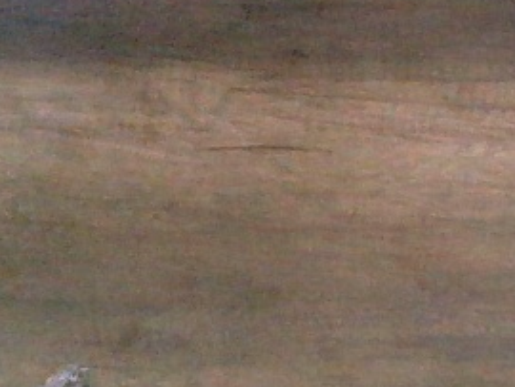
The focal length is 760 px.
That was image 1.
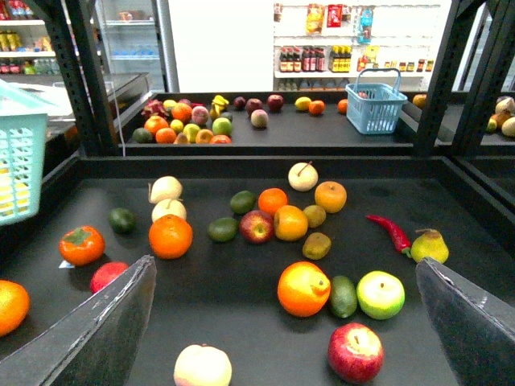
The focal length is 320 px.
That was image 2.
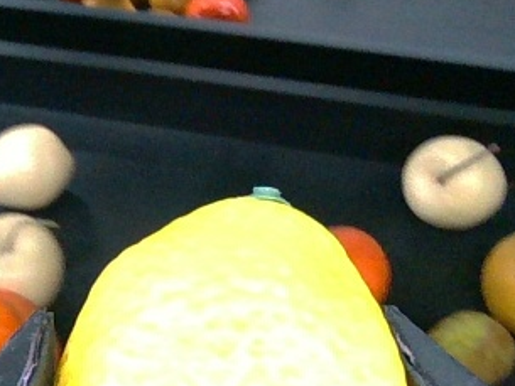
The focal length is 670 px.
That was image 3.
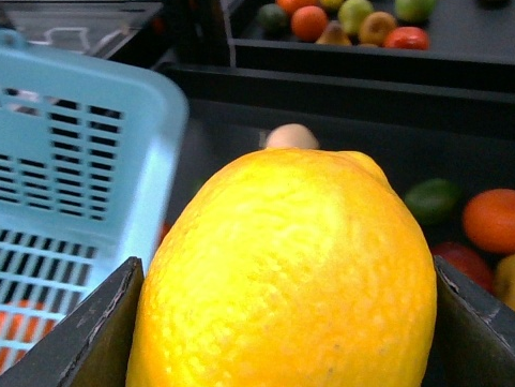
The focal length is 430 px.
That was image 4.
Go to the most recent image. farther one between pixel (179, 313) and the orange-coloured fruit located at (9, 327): The orange-coloured fruit located at (9, 327)
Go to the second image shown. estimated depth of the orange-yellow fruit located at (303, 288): 55.3 centimetres
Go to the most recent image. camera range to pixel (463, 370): 8.3 centimetres
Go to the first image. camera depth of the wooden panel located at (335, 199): 45.9 centimetres
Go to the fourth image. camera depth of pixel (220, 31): 82.7 centimetres
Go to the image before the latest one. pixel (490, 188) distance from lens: 64.1 centimetres
